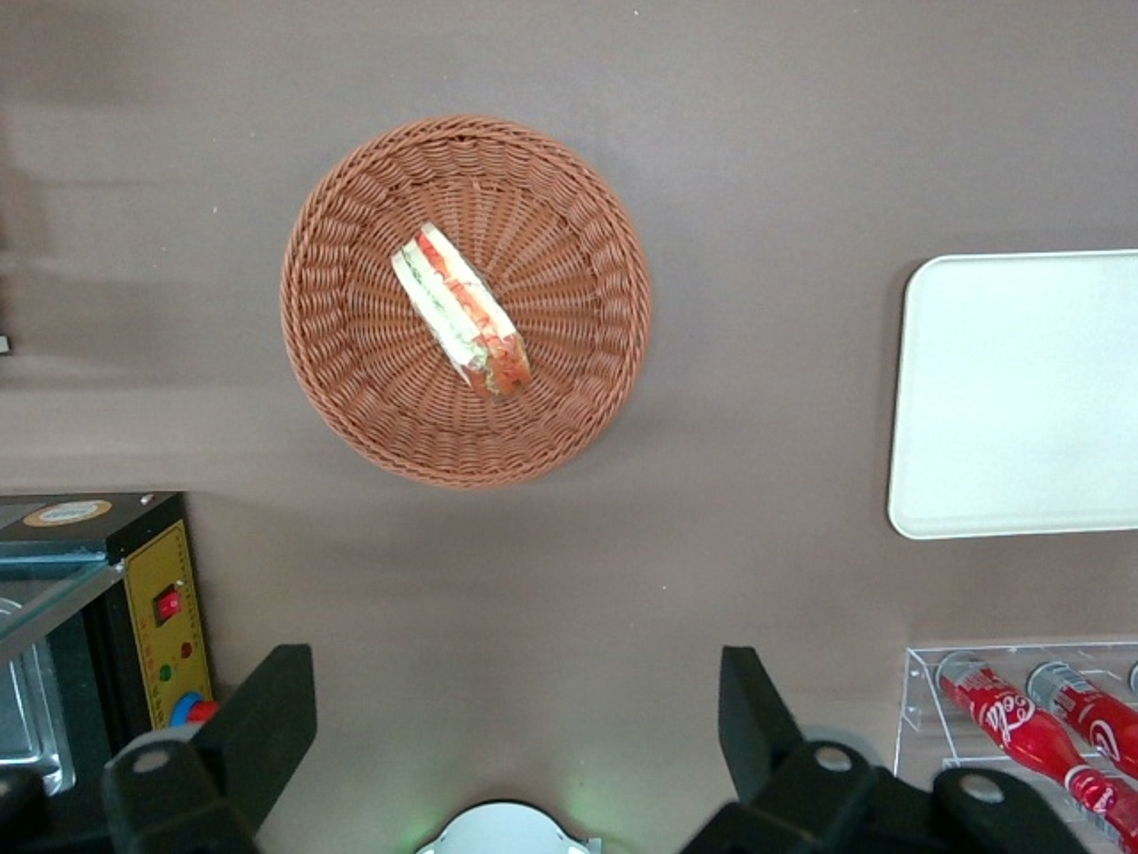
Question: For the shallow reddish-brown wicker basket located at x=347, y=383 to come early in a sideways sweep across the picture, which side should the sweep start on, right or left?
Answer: Left

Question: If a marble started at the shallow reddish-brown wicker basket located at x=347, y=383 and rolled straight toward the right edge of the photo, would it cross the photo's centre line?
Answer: Yes

